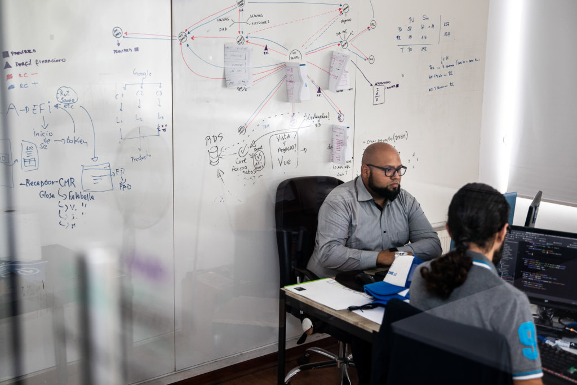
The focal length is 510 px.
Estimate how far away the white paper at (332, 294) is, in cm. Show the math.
Opposite edges: (283, 288), (371, 301)
Real size ≈ 35.4 cm
Size in the image = √((371 − 283)² + (301 − 288)²) = 89 px
Depth = focal length × real size / size in the image = 510 × 35.4 / 89 = 202.9 cm
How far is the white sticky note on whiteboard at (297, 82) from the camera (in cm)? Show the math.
Opposite edges: (294, 62), (299, 102)
Real size ≈ 23.6 cm
Size in the image = √((299 − 294)² + (102 − 62)²) = 40 px
Depth = focal length × real size / size in the image = 510 × 23.6 / 40 = 300.9 cm
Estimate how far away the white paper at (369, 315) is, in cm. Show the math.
Opposite edges: (353, 311), (381, 323)
Real size ≈ 11.1 cm
Size in the image = √((381 − 353)² + (323 − 311)²) = 30 px
Depth = focal length × real size / size in the image = 510 × 11.1 / 30 = 188.7 cm
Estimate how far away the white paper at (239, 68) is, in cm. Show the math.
Opposite edges: (237, 44), (237, 87)
Real size ≈ 23.0 cm
Size in the image = 87 − 44 = 43 px
Depth = focal length × real size / size in the image = 510 × 23.0 / 43 = 272.8 cm
